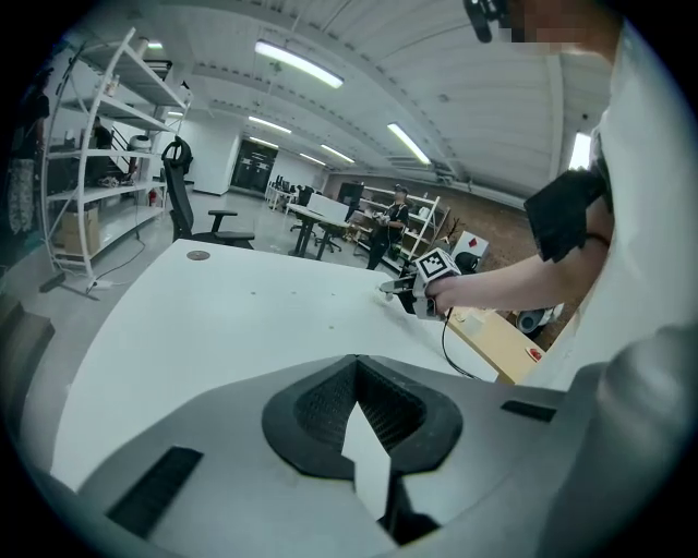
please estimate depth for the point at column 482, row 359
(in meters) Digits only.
0.39
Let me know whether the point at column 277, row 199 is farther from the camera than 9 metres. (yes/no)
No.
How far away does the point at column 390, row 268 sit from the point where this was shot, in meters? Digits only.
4.07
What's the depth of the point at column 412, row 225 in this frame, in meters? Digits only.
4.03
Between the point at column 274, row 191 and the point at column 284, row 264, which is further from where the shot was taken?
point at column 274, row 191
